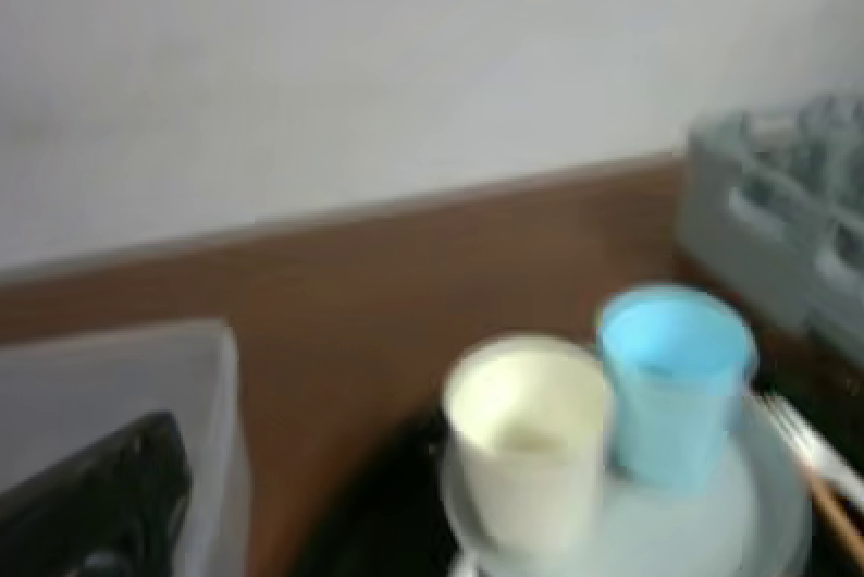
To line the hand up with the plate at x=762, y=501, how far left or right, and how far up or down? 4.8 in right / 9.3 in down
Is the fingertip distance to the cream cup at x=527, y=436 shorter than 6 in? No
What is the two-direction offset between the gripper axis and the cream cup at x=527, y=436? 0.1 in left / 8.1 in down
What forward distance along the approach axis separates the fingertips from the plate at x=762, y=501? 7.6 in
